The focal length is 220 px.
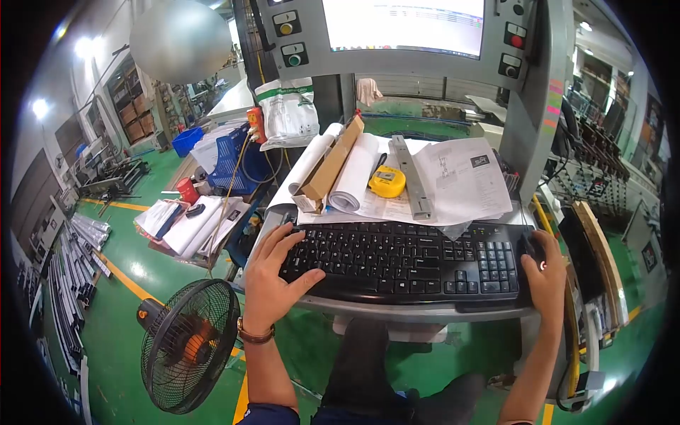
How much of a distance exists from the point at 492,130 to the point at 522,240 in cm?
122.8

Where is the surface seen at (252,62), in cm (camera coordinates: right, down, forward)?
(-35.5, -57.7, 62.7)

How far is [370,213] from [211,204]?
0.81 m

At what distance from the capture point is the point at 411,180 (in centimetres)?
41.6

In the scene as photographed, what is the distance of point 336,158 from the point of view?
406mm

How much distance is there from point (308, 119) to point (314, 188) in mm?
485

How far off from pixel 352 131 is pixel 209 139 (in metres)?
0.72

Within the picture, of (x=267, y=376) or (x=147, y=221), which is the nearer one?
(x=267, y=376)

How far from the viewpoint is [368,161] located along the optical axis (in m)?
0.44

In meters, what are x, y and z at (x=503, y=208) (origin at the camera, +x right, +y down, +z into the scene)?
(0.252, -0.009, 0.282)

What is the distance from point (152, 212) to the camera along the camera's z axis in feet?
2.88

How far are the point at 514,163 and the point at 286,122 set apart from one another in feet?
2.41

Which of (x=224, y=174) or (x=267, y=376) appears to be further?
(x=224, y=174)

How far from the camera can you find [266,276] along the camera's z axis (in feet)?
0.93

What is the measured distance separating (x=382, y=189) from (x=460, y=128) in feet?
12.49

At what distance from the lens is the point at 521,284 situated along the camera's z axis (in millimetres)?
265

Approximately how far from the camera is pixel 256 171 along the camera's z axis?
96.0 cm

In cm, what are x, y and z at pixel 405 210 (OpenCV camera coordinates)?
(10.8, -0.8, 38.5)

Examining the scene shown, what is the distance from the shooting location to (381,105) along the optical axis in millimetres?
3510

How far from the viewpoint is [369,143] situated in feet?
1.55
